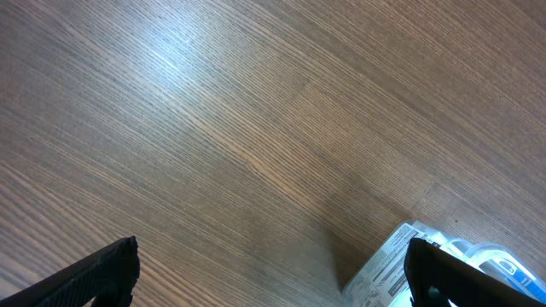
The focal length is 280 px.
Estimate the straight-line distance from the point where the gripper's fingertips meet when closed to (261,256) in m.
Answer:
0.18

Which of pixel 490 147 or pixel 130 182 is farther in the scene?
pixel 490 147

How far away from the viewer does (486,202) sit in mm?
284

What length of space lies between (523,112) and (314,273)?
0.879ft

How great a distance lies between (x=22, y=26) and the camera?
0.23m

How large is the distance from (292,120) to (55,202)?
227 mm

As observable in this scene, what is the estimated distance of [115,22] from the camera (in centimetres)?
24.0

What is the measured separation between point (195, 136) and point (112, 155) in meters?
0.08

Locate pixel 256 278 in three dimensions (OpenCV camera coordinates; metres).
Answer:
(-0.017, 0.121, 0.268)

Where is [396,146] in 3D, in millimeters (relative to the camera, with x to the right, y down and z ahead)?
(119, -8, 270)

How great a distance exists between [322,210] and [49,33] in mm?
289

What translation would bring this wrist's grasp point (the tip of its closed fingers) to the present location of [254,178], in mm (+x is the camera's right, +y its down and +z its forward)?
(-17, -11, 165)

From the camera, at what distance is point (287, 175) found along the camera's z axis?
26.3 cm

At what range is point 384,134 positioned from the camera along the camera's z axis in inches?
10.57

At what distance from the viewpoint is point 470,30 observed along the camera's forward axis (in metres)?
0.27

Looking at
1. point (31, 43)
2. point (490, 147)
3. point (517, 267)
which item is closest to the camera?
point (517, 267)

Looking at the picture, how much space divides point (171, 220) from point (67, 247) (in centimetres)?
9.7

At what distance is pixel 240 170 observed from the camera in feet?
0.85

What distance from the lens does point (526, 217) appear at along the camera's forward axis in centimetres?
28.9

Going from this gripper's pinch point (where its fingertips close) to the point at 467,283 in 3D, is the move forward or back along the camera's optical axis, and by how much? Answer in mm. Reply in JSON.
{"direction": "back", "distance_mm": 30}

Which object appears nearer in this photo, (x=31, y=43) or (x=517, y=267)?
(x=517, y=267)

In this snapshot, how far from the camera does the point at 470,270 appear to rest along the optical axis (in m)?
0.07

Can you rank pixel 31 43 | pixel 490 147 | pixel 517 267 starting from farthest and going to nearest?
pixel 490 147 → pixel 31 43 → pixel 517 267

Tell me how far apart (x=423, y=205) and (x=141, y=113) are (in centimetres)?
28.6

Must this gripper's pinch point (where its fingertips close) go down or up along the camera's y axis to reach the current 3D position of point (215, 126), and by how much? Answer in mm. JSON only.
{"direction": "up", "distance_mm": 59}

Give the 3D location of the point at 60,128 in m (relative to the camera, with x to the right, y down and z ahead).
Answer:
(-0.189, -0.023, 0.242)
